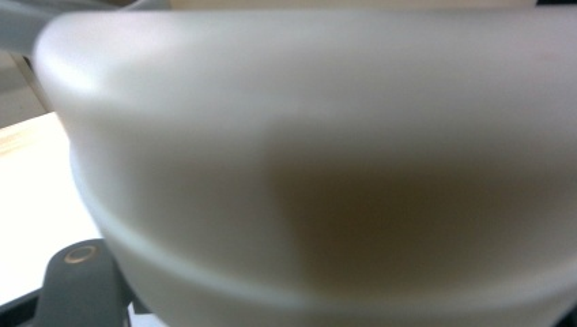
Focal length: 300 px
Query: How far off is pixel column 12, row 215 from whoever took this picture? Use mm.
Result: 162 millimetres
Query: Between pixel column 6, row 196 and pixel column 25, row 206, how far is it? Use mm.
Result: 18 millimetres
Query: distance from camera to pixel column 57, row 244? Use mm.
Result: 147 millimetres
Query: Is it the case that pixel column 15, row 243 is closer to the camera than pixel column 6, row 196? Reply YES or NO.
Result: YES
